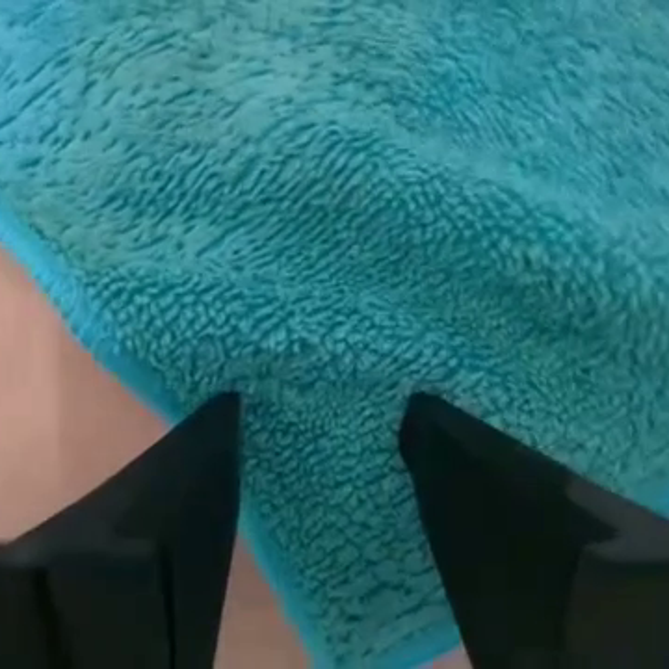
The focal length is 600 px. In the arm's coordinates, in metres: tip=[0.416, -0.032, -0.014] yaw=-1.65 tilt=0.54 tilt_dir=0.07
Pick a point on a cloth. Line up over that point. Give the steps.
Cloth: pixel (316, 437)
Spot straight below the gripper: (326, 437)
Offset right in the picture ≈ -0.002 m
Offset up in the picture ≈ 0.000 m
Picture right, in the arm's axes = (cos(yaw), sin(yaw)) = (cos(-1.65), sin(-1.65)) = (-0.079, -0.997)
Picture up, in the arm's axes = (-sin(yaw), cos(yaw)) = (0.997, -0.079)
Move = offset right × picture right + offset up × picture up = -0.002 × (-0.079, -0.997) + 0.000 × (0.997, -0.079) = (0.000, 0.002) m
Target = tip + move = (0.416, -0.032) + (0.000, 0.002) = (0.416, -0.030) m
Length of the move = √(0.000² + 0.002²) = 0.002 m
Lined up already (within 0.02 m)? 0.002 < 0.02, so yes
